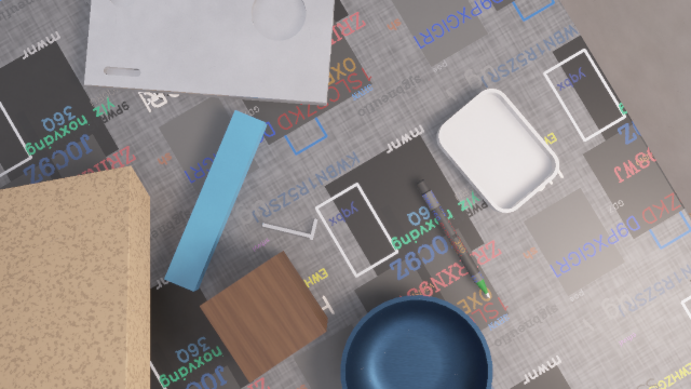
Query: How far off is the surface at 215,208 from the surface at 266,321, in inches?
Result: approx. 3.4 inches
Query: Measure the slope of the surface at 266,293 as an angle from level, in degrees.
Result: approx. 0°
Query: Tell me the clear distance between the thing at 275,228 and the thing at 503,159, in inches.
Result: approx. 3.7 inches
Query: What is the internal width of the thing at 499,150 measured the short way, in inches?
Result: approx. 1.9 inches
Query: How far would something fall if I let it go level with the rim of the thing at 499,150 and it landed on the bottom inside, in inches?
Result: approx. 0.3 inches
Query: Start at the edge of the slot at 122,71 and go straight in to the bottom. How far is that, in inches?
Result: approx. 0.2 inches
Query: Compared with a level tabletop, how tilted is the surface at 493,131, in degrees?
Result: approx. 0°
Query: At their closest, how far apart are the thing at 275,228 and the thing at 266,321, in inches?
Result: approx. 0.5 inches
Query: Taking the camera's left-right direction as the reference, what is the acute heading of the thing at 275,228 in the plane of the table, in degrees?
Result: approx. 13°
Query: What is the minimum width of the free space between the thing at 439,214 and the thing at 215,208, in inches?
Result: approx. 4.2 inches
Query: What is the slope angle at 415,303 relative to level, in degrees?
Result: approx. 58°
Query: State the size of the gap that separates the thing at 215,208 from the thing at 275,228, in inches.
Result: approx. 0.9 inches
